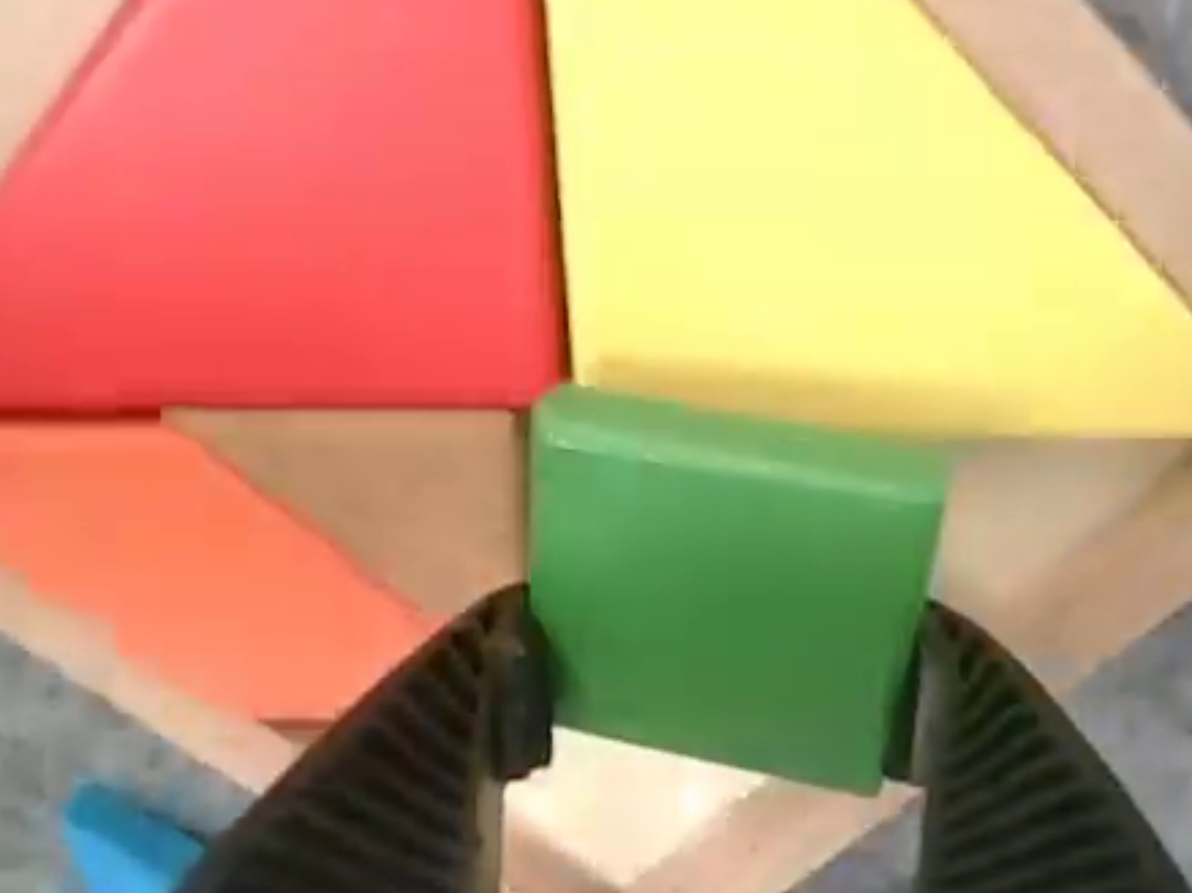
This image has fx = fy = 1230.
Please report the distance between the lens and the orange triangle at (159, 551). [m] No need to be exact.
0.13
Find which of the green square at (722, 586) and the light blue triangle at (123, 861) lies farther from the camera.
light blue triangle
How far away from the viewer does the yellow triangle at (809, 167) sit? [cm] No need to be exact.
11
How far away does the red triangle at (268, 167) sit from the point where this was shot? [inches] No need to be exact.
4
